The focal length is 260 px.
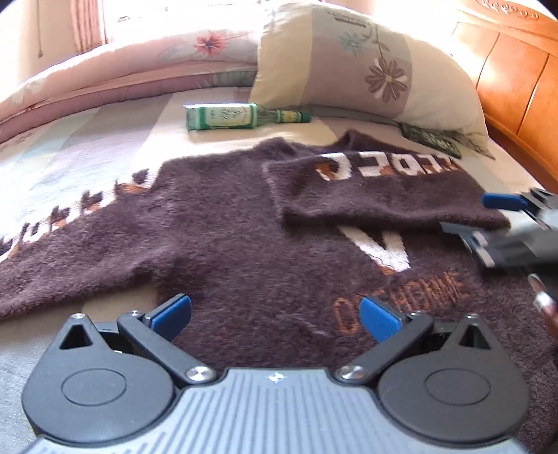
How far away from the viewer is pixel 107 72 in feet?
1.895

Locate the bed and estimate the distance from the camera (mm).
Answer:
(105, 140), 463 mm

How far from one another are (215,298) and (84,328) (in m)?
0.151

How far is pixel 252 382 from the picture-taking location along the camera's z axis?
2.25 inches

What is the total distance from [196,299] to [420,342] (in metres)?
0.187

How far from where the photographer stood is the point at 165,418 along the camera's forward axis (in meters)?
0.042

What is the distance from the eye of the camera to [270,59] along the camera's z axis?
0.500 m

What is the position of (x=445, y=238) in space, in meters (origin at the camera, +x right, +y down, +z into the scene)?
(0.218, 0.006, 0.279)

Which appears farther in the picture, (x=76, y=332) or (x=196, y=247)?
(x=196, y=247)

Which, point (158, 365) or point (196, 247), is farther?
point (196, 247)

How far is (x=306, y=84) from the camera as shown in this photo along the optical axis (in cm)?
49.8

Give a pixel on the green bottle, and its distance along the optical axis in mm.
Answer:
[241, 116], 471 mm

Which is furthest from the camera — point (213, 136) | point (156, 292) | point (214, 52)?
point (214, 52)

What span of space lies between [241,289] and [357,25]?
25.72 inches

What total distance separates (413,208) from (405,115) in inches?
15.03

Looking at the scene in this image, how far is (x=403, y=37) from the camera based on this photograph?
0.472 m

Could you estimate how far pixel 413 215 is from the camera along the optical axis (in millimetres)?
282

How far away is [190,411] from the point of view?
1.79 inches

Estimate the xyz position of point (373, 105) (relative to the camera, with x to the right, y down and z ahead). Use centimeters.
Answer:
(23.2, -30.2, 52.8)

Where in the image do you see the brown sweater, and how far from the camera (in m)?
(227,244), 0.259 m
